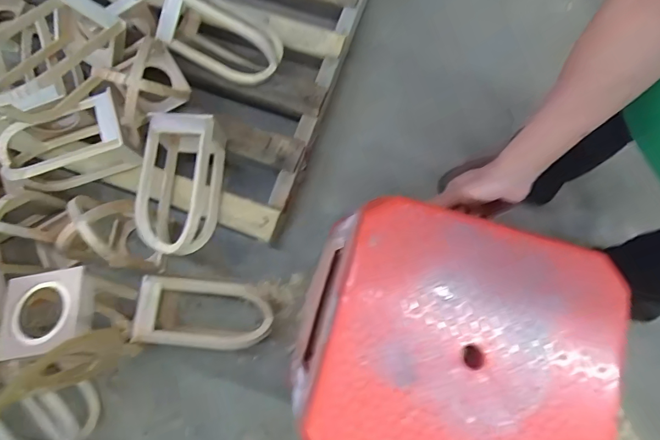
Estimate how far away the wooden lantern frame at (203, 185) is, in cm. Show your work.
Edges: (187, 113), (168, 255)
Actual size ~ 27.8 cm
Size in pixels = sqrt((187 - 168)**2 + (255 - 113)**2) = 143 px
Focal length ~ 410 px
Distance = focal length * actual size / size in pixels = 410 * 27.8 / 143 = 79.7 cm
